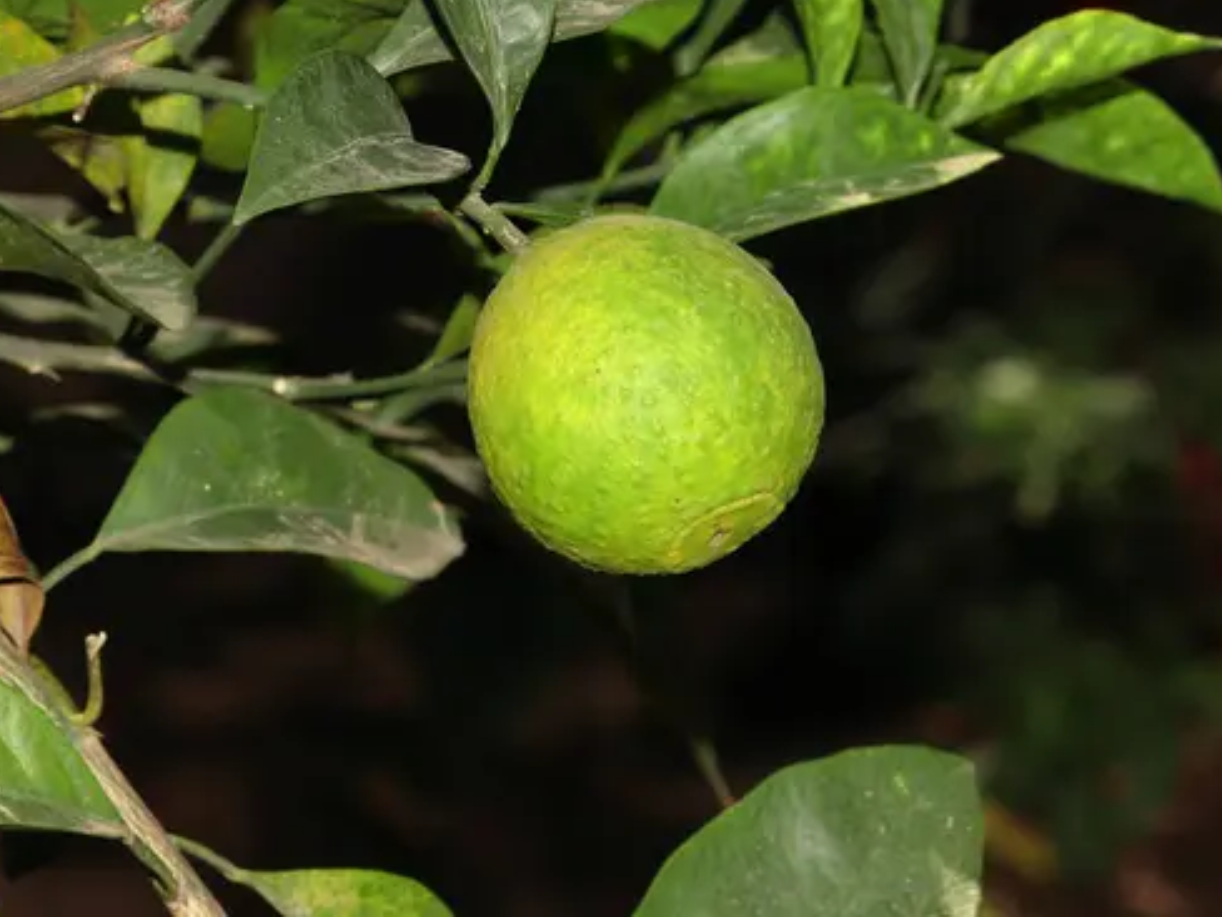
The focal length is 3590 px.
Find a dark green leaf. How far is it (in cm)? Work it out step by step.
Position in the image: (276, 489)
Edges: (131, 469), (451, 519)
Size in the image = √((451 − 131)² + (519 − 469)²) = 324 px
Physical size ≈ 6.0 cm
Depth = focal length × physical size / size in the image = 3590 × 6.0 / 324 = 66.5 cm
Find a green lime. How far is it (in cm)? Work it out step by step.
Position in the image: (642, 394)
Edges: (537, 239), (744, 542)
Size in the image = √((744 − 537)² + (542 − 239)²) = 367 px
Physical size ≈ 6.0 cm
Depth = focal length × physical size / size in the image = 3590 × 6.0 / 367 = 58.7 cm
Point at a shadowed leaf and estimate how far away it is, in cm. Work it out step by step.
Position in the image: (812, 161)
Edges: (657, 191), (1000, 156)
Size in the image = √((1000 − 657)² + (191 − 156)²) = 345 px
Physical size ≈ 6.2 cm
Depth = focal length × physical size / size in the image = 3590 × 6.2 / 345 = 64.5 cm
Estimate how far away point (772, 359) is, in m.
0.586
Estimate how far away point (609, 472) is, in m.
0.580
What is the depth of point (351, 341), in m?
0.837
